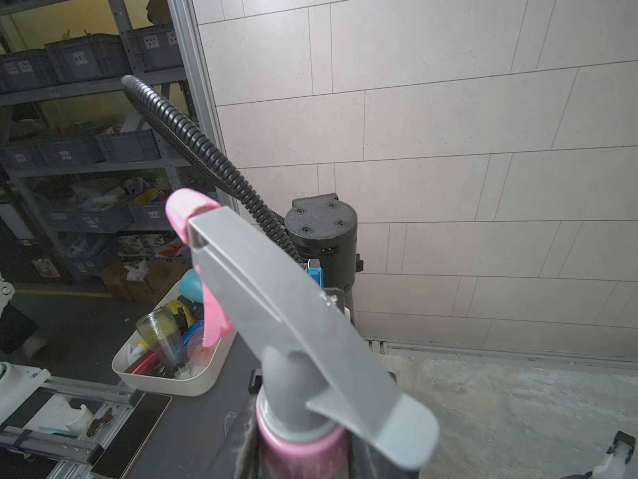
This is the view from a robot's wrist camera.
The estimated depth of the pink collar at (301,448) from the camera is 7.1 cm.
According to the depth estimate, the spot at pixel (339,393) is 6.0 cm from the camera.
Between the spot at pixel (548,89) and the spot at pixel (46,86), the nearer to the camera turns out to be the spot at pixel (548,89).
